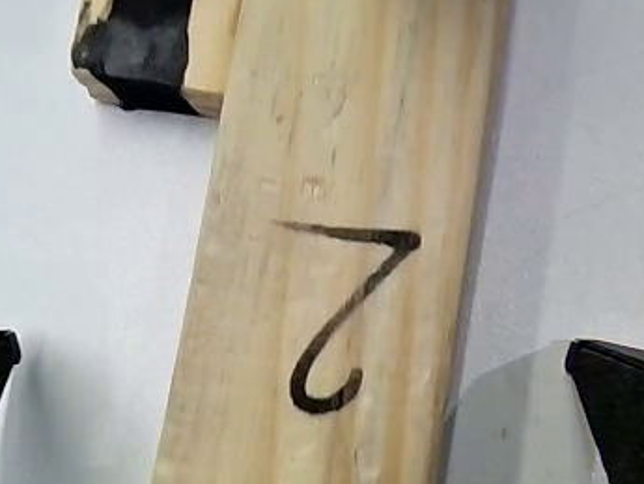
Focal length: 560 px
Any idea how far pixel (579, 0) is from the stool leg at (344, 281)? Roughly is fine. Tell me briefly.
Approximately 7 cm.
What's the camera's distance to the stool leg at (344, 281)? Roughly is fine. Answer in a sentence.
The depth is 8 cm.
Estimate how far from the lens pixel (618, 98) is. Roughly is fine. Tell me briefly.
Somewhere near 11 cm.
